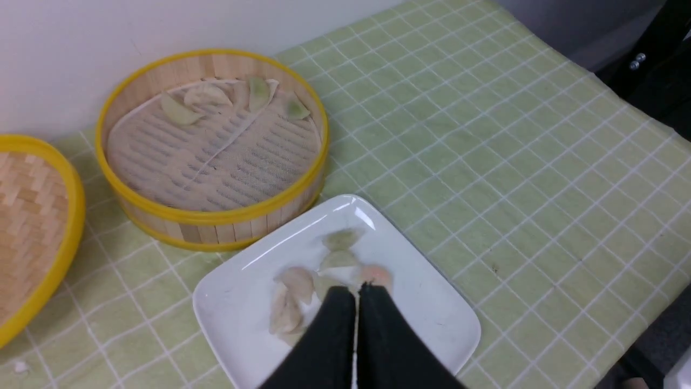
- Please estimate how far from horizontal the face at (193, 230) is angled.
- 89°
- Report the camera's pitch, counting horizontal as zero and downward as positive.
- 55°
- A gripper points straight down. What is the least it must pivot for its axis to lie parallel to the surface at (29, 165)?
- 60°
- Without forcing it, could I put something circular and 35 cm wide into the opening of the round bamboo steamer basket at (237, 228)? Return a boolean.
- false
